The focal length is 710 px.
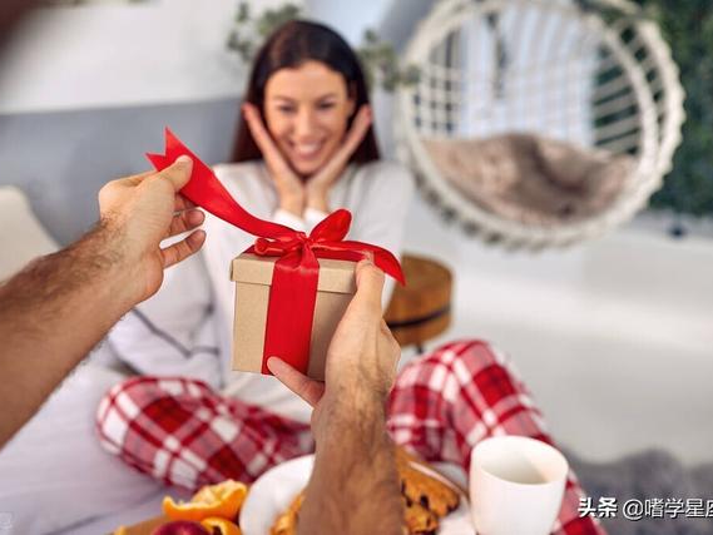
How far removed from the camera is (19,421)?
0.50 metres

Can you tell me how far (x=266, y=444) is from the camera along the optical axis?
113 cm

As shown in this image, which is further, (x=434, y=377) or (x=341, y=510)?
(x=434, y=377)

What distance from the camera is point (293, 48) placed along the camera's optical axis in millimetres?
1333

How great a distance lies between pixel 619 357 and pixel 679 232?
5.30ft

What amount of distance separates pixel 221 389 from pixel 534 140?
2303 mm

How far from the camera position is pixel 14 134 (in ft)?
4.53

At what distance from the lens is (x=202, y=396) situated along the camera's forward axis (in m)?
1.16

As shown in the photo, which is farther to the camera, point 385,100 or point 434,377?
point 385,100

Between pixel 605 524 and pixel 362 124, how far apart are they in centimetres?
92

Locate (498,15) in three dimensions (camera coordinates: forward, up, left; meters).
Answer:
(3.12, 1.10, -0.62)

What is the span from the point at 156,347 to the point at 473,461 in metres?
0.73

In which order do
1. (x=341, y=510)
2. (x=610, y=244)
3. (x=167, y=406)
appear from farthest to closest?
(x=610, y=244), (x=167, y=406), (x=341, y=510)

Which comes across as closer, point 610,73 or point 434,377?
point 434,377

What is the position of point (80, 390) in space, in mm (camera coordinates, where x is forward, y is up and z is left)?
(1204, -210, 472)

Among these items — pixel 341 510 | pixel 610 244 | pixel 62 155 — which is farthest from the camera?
pixel 610 244

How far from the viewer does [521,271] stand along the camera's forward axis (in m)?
3.05

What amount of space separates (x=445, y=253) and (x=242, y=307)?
2610 mm

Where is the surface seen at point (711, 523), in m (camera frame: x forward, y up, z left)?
(1.41, -0.50, -0.70)

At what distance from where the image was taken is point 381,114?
2.71m

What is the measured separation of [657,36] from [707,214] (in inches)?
49.4

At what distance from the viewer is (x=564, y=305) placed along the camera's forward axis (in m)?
2.70

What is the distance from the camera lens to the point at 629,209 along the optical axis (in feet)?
8.47
